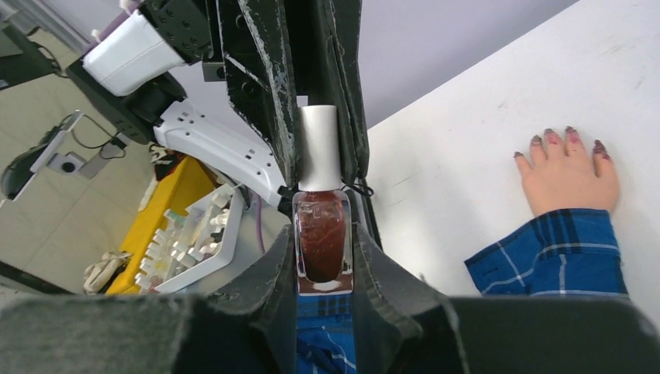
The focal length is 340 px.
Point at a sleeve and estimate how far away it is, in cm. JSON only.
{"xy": [557, 257], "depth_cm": 29.9}
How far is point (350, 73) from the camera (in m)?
0.121
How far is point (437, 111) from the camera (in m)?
0.632
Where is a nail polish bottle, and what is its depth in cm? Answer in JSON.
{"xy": [321, 204], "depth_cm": 11.4}
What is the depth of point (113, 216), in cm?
258.1
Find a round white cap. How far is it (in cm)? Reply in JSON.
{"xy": [321, 167], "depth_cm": 11.7}
